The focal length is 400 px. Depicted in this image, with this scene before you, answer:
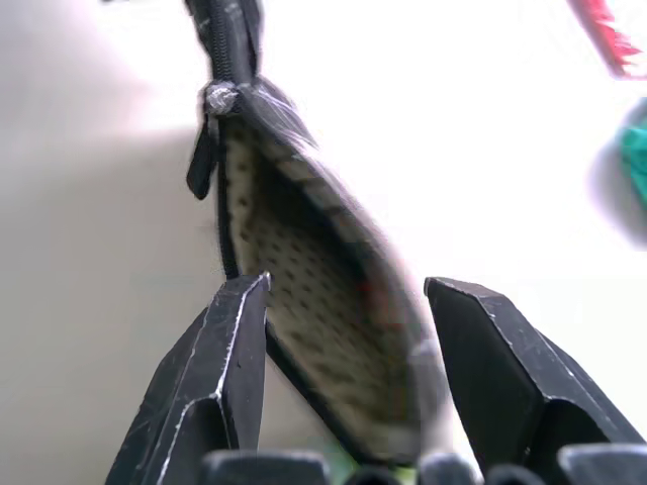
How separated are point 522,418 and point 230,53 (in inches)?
5.90

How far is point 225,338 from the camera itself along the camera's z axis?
0.218ft

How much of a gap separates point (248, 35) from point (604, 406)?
163 mm

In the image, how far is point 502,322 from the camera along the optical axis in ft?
0.227

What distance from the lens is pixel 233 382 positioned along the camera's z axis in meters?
0.064

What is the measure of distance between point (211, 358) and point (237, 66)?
0.400 ft

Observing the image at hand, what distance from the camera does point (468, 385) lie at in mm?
77

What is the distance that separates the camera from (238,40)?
0.155 m

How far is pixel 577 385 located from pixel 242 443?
0.174 ft

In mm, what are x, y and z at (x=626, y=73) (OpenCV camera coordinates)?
(288, -159, 370)

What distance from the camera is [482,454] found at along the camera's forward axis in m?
0.071

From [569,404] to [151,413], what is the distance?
60mm

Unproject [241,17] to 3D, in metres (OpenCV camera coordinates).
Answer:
(-0.031, -0.090, 0.159)

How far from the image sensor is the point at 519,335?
0.067 meters

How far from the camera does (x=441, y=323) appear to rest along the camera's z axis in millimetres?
91

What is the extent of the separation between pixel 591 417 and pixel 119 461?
2.55 inches

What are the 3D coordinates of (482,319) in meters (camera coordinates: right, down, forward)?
(0.030, 0.014, 0.073)

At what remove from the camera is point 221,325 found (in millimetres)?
69
